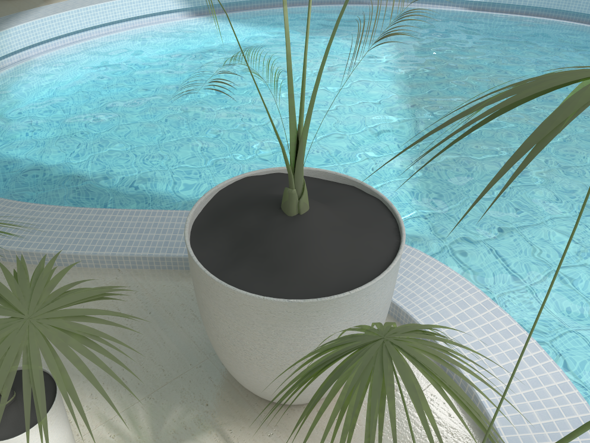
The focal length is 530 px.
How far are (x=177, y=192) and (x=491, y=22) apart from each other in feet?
16.0

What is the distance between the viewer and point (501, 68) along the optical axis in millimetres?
5134

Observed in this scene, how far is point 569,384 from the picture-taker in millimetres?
1818

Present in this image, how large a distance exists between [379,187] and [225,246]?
6.72 feet

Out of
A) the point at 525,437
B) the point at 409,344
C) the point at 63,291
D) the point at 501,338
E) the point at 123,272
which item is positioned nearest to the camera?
the point at 409,344

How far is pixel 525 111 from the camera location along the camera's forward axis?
436 cm

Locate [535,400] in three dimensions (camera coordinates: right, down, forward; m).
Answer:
(0.80, 0.60, 1.76)

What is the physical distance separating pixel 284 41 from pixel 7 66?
107 inches

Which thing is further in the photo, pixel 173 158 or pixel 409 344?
pixel 173 158

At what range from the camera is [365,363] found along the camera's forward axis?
0.96 metres

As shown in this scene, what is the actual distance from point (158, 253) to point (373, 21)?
495 cm

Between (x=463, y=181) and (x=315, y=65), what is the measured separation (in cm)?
225

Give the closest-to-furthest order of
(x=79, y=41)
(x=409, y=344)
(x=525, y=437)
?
(x=409, y=344), (x=525, y=437), (x=79, y=41)

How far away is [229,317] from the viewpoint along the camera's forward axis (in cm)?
145

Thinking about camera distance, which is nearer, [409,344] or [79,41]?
[409,344]

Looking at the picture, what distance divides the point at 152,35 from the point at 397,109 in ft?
9.88

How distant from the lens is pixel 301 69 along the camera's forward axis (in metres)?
5.04

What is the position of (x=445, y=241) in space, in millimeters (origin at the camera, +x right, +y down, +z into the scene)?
(853, 111, 2980)

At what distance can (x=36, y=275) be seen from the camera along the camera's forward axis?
1.14m

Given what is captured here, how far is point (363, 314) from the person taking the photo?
1.45 meters

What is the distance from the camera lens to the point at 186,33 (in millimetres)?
5857

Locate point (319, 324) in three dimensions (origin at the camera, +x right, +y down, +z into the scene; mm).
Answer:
(66, 274, 1398)

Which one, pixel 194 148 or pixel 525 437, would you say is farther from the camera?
pixel 194 148
